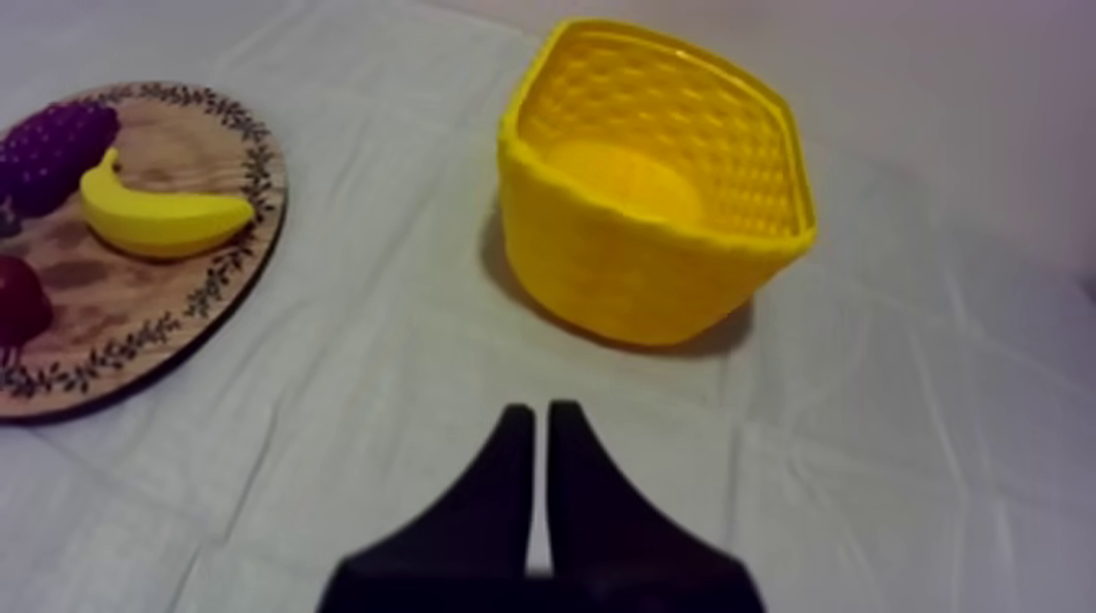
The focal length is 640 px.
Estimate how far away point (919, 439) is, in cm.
39.1
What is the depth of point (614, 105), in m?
0.465
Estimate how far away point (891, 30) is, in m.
0.520
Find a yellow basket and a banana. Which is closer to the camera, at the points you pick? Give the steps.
Yellow basket: at (653, 181), depth ≈ 47.5 cm
Banana: at (165, 227), depth ≈ 30.4 cm
Comparison: 30.4 < 47.5
Closer to the camera: banana
